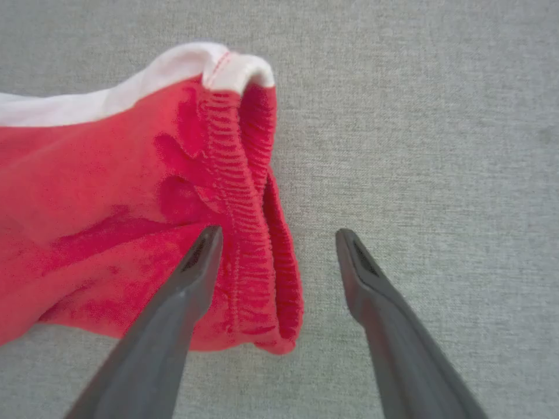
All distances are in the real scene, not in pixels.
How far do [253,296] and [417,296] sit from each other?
74 mm

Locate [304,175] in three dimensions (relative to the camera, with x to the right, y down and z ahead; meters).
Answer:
(0.012, -0.016, 0.139)

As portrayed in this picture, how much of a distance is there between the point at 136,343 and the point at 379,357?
5.6cm

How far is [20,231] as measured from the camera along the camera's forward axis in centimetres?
12.9

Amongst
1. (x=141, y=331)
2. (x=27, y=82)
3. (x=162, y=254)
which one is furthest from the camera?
(x=27, y=82)

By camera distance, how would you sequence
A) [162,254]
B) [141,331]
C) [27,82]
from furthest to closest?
[27,82] > [162,254] > [141,331]

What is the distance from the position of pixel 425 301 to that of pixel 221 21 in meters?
0.174

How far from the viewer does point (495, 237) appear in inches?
5.21

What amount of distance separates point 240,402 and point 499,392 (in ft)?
0.381

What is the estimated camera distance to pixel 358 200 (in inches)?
5.37

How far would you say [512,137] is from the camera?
0.451 feet

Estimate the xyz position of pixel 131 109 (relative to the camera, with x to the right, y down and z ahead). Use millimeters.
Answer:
(-62, -42, 118)

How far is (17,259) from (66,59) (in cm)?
11.4

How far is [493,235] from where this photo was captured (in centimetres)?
13.2

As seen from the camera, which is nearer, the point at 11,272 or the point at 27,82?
the point at 11,272

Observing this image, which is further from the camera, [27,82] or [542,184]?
[27,82]

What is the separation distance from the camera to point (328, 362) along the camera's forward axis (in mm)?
131

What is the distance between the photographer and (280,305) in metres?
0.126

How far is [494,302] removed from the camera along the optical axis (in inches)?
5.11

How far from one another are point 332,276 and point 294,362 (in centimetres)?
4.3

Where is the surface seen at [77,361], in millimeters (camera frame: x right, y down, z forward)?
(-103, 77, 140)

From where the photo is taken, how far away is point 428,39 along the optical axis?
146mm
